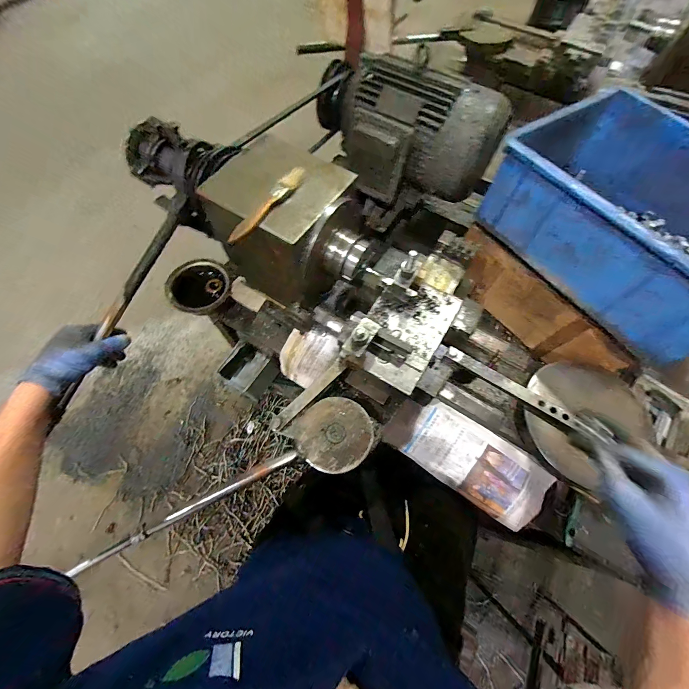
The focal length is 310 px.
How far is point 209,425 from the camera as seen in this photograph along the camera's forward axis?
1.294 meters

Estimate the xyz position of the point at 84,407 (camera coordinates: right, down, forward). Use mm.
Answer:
(-1110, 269, 1332)

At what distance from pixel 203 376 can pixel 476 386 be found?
1.233 m

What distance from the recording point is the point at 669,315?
0.414 metres

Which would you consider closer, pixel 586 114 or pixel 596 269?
pixel 596 269

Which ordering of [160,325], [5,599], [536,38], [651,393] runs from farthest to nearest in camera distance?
[160,325] > [536,38] > [651,393] > [5,599]

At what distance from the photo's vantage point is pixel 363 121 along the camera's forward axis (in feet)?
1.922

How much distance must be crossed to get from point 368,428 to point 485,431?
26.7 cm

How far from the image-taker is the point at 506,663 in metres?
1.000

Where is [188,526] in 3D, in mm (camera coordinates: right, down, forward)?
(-568, 661, 1136)

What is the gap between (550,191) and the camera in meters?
0.455

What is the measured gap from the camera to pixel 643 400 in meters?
0.599

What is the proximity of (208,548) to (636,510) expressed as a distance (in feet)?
4.171

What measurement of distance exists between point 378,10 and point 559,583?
1730mm

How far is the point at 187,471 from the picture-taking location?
124.1cm

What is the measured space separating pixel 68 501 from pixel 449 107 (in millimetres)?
1701

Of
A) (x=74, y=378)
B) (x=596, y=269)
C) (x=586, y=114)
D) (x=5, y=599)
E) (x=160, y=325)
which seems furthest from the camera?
(x=160, y=325)

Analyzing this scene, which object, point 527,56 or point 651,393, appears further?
point 527,56

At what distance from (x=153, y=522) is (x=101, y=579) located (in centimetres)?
20.6

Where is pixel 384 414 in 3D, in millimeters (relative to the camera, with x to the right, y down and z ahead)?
(60, 104, 467)

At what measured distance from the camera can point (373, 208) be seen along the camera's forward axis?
27.02 inches

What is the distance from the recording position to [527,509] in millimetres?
534
